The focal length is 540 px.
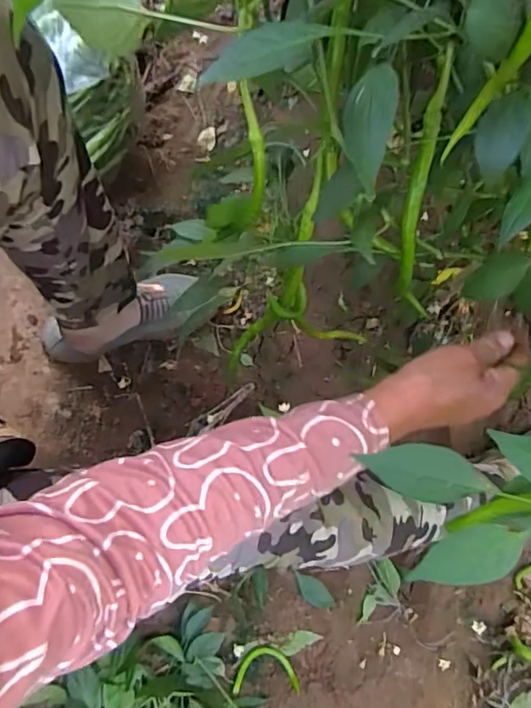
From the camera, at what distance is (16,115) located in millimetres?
358

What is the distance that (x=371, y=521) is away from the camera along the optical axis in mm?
470

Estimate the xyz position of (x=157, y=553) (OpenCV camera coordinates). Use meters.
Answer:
(-0.061, 0.113, 0.294)

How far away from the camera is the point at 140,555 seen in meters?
0.286

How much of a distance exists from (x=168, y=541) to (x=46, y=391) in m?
0.473

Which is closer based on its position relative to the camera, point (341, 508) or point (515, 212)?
point (515, 212)

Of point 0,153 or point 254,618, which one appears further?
point 254,618

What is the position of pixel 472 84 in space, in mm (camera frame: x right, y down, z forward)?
(119, -153, 329)

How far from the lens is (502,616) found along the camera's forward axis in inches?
26.34

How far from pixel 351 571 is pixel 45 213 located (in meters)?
0.560

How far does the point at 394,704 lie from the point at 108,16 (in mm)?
766

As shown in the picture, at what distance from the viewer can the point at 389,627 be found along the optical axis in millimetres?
680

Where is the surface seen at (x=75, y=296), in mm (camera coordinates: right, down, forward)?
(-202, -57, 582)

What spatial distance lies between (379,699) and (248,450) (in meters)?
0.525

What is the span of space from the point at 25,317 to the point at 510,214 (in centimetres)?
62.0

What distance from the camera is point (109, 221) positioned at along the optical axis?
0.558m

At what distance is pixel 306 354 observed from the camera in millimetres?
751

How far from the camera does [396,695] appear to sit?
0.661m

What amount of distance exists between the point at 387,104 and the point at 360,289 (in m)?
0.485

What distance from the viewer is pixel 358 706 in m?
0.654

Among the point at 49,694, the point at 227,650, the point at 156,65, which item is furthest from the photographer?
the point at 156,65

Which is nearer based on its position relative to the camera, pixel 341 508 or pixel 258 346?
pixel 341 508

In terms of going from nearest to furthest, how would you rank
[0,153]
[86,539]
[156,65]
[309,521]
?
[86,539], [0,153], [309,521], [156,65]
